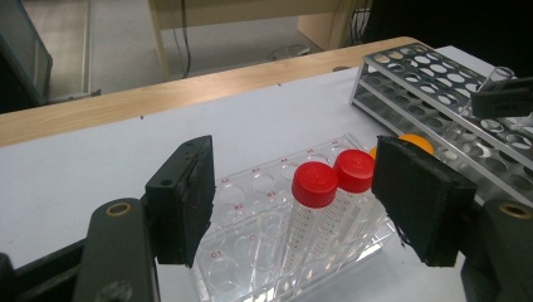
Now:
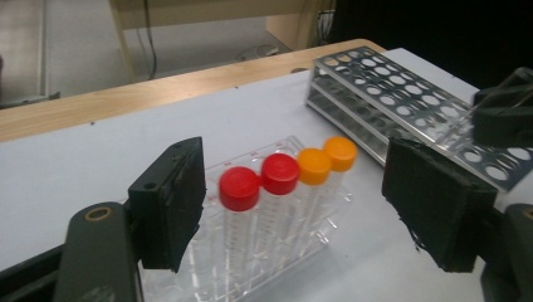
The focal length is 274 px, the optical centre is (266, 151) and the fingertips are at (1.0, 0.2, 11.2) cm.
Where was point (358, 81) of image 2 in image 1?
[410, 79]
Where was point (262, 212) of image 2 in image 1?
[329, 210]
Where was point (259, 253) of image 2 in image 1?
[316, 253]
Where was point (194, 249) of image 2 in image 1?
[260, 245]
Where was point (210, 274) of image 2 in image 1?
[269, 272]
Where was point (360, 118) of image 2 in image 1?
[413, 118]
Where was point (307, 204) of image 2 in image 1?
[374, 205]
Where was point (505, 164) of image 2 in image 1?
out of view
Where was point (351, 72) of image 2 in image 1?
[404, 69]
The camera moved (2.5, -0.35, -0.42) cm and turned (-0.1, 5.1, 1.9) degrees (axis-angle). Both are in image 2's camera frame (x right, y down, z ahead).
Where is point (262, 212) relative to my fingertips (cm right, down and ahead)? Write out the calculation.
In image 1: (329, 210)
Lens distortion: small
With the camera's turn undone = (329, 210) rotated by (0.1, -5.1, -1.9) degrees = (306, 207)
Parallax in x = 306 − 262 = 44 px
Pixels from centre = 306 − 266 = 40 px
Depth = (focal length × move right − pixels from centre × move ahead) ÷ parallax = (274 × 2.5 − 40 × (-0.42)) ÷ 44 = (685 − (-16.8)) ÷ 44 = 701.8 ÷ 44 = 15.9 cm
Right of the camera = (x − centre x) × depth ÷ focal length = (262 − 266) × 15.9 ÷ 274 = -0.2 cm
Down from the camera = (y − centre y) × depth ÷ focal length = (212 − 151) × 15.9 ÷ 274 = 3.5 cm
From the fingertips = (right, down, depth) − fingertips = (-0.2, 3.5, 15.9) − (1.0, 0.2, 11.2) = (-1.2, 3.3, 4.7) cm
Between the fingers? no
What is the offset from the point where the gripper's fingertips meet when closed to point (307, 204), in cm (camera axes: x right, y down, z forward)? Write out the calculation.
In image 1: (374, 205)
Lens distortion: small
With the camera's turn undone = (374, 205) rotated by (0.1, -5.1, -1.9) degrees = (348, 200)
Parallax in x = 348 − 307 = 41 px
Pixels from centre = 348 − 266 = 82 px
Depth = (focal length × move right − pixels from centre × move ahead) ÷ parallax = (274 × 2.5 − 82 × (-0.42)) ÷ 41 = (685 − (-34.44)) ÷ 41 = 719.44 ÷ 41 = 17.5 cm
Right of the camera = (x − centre x) × depth ÷ focal length = (307 − 266) × 17.5 ÷ 274 = 2.6 cm
Down from the camera = (y − centre y) × depth ÷ focal length = (204 − 151) × 17.5 ÷ 274 = 3.4 cm
From the fingertips = (right, down, depth) − fingertips = (2.6, 3.4, 17.5) − (1.0, 0.2, 11.2) = (1.6, 3.2, 6.3) cm
Between the fingers? no
